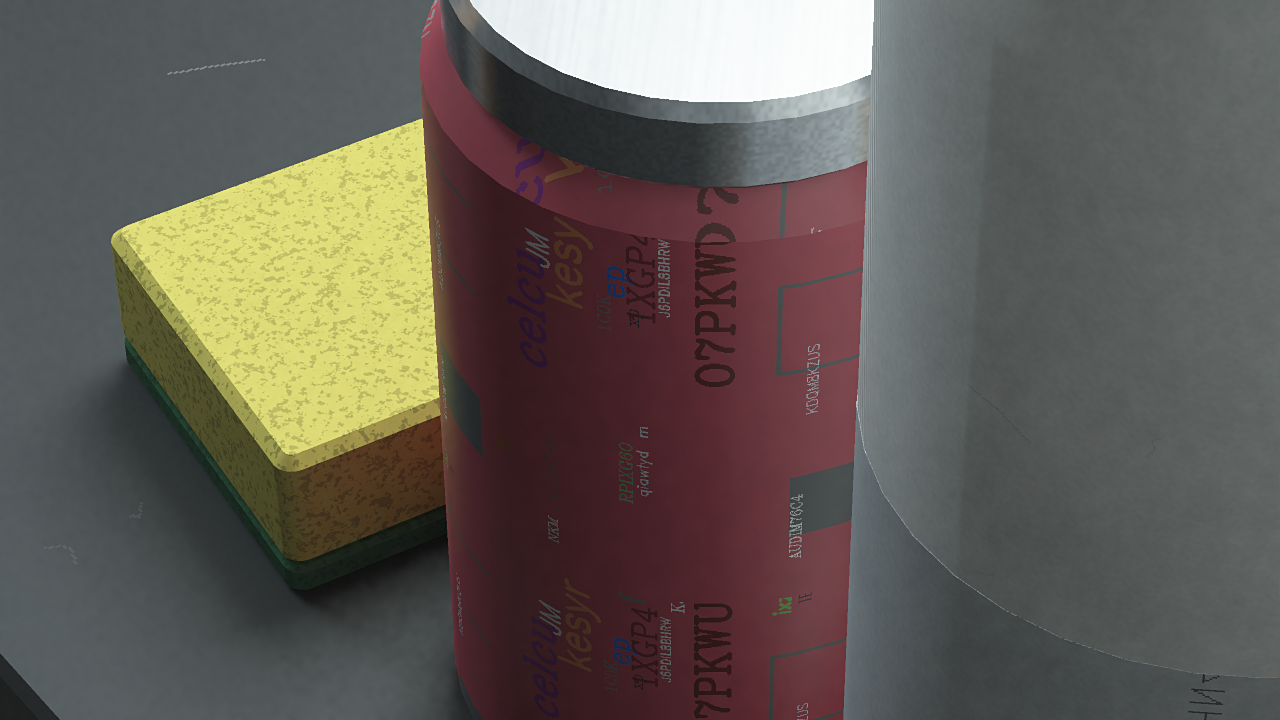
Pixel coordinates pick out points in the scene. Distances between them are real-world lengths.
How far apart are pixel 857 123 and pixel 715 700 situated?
0.11m

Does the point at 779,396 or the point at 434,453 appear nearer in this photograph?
the point at 779,396

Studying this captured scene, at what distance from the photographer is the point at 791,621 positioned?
570 mm

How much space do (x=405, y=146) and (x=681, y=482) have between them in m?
0.16

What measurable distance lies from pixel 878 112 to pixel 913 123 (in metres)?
0.01

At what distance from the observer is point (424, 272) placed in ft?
2.18

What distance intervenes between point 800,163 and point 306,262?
0.565ft

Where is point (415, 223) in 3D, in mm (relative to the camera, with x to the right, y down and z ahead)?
(-40, -24, 674)

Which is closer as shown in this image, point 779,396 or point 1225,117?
point 1225,117

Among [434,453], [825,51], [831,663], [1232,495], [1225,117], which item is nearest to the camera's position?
[1225,117]

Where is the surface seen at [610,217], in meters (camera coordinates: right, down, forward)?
(-0.004, -0.019, 0.520)

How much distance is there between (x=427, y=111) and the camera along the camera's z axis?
543 mm

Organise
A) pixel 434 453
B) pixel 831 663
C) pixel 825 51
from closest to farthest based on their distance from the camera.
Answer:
pixel 825 51
pixel 831 663
pixel 434 453

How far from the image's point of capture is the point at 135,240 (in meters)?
0.67

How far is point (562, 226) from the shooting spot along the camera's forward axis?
52.4 centimetres

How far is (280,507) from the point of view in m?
0.64

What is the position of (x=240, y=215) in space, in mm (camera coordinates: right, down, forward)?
(-71, -26, 676)

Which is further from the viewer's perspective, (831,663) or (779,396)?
(831,663)

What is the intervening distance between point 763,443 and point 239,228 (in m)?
0.16

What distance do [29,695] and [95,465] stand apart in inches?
2.14

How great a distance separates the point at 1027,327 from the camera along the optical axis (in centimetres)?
40.2

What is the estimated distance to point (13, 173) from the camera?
73.4 centimetres

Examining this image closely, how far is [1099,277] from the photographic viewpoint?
0.39 m
